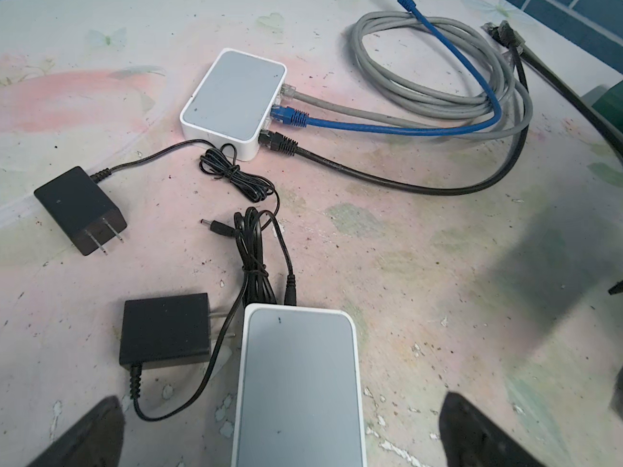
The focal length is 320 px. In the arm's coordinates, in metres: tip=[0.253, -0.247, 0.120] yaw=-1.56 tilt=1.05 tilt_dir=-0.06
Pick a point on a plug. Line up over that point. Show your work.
Plug: pixel (79, 205)
Where the gripper would land: (254, 428)
Error right in the image ≈ -0.126 m
Error up in the image ≈ 0.123 m
Image right, in the arm's axes = (cos(yaw), sin(yaw)) = (cos(-1.56), sin(-1.56)) = (0.011, -1.000)
Image up, in the arm's axes = (-sin(yaw), cos(yaw)) = (1.000, 0.011)
Move = error right × image right + error up × image up = -0.126 × (0.011, -1.000) + 0.123 × (1.000, 0.011) = (0.122, 0.127) m
Goal = tip + move = (0.253, -0.247) + (0.122, 0.127) = (0.375, -0.120) m
Length of the move = √(0.122² + 0.127²) = 0.176 m
Lined up before the move (within 0.02 m)? 0.176 ≥ 0.02, so no
